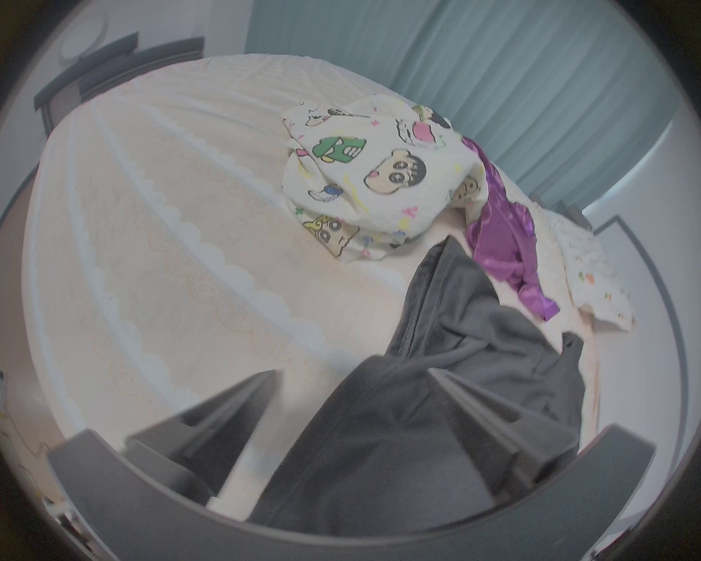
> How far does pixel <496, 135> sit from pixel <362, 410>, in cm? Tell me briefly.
distance from pixel <362, 410> to pixel <496, 135> is roughly 165.4 cm
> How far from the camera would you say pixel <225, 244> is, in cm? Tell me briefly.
Seen from the camera, pixel <225, 244> lies at a depth of 12.1 cm.
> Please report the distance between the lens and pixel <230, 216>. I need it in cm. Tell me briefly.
Pixel <230, 216> has a depth from the camera of 13.1 cm.
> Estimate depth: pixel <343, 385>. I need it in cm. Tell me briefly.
From the lens, pixel <343, 385> is about 10.8 cm away.
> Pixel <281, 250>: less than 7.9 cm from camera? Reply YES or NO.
NO.
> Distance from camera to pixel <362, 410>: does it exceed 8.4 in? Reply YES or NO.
NO.
